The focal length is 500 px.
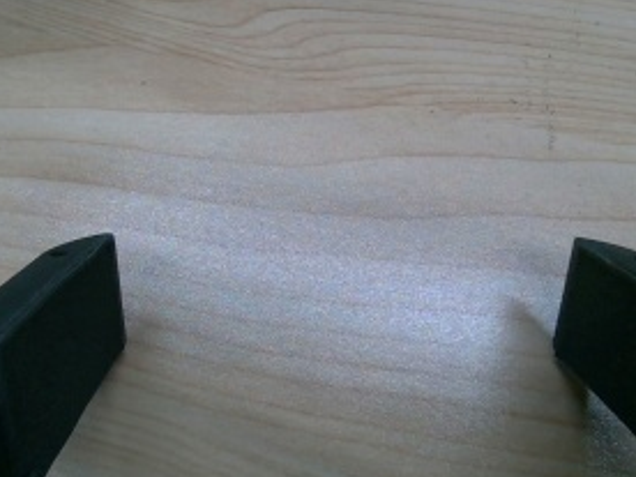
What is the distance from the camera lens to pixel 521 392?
133 millimetres

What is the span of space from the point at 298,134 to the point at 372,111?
0.027m

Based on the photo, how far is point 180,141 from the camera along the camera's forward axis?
16.3cm

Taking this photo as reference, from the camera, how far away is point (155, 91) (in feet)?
0.564

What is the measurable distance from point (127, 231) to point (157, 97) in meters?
0.052

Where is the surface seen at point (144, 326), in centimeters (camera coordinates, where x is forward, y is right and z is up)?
(13.6, -4.8, -2.4)

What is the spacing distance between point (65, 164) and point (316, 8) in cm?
11.1

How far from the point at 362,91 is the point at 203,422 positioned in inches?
4.69

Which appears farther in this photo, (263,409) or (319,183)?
(319,183)

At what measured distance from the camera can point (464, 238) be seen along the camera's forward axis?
0.501ft

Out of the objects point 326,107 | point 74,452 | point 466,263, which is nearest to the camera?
point 74,452

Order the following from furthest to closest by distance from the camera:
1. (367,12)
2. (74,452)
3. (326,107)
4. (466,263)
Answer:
1. (367,12)
2. (326,107)
3. (466,263)
4. (74,452)

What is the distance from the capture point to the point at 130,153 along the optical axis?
0.160 meters

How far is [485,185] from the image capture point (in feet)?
0.529

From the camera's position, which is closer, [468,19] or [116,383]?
[116,383]

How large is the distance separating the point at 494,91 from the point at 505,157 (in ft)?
0.094

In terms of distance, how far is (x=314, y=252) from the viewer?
0.148 m

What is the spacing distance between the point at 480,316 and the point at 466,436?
0.105 feet

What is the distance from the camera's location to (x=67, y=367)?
7.9 cm

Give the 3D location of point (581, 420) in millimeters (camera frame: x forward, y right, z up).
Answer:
(131, 67, -46)

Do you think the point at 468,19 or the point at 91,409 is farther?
the point at 468,19

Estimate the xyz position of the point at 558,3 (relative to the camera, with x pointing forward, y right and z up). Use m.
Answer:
(0.200, 0.096, 0.094)

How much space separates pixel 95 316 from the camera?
3.47 inches
